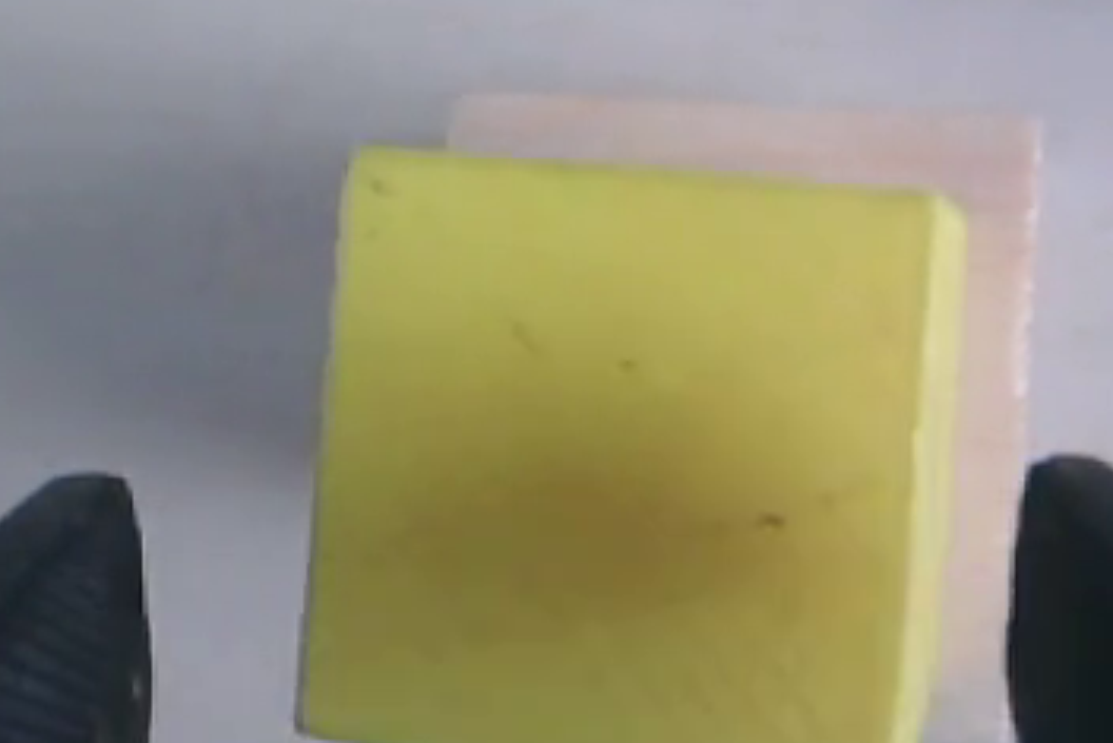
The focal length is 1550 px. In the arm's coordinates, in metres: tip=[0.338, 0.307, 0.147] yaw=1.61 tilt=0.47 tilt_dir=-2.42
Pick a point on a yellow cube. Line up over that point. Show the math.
Yellow cube: at (643, 406)
Where the gripper would land: (659, 504)
Gap right in the picture ≈ -0.002 m
Gap up in the picture ≈ 0.009 m
Picture right, in the arm's axes = (cos(yaw), sin(yaw)) = (cos(1.61), sin(1.61)) = (-0.039, 0.999)
Picture up, in the arm's axes = (-sin(yaw), cos(yaw)) = (-0.999, -0.039)
Move = gap right × picture right + gap up × picture up = -0.002 × (-0.039, 0.999) + 0.009 × (-0.999, -0.039) = (-0.009, -0.002) m
Goal = tip + move = (0.338, 0.307) + (-0.009, -0.002) = (0.329, 0.305) m
Length of the move = √((-0.009)² + (-0.002)²) = 0.009 m
Already lined up (within 0.02 m)? 0.009 < 0.02, so yes
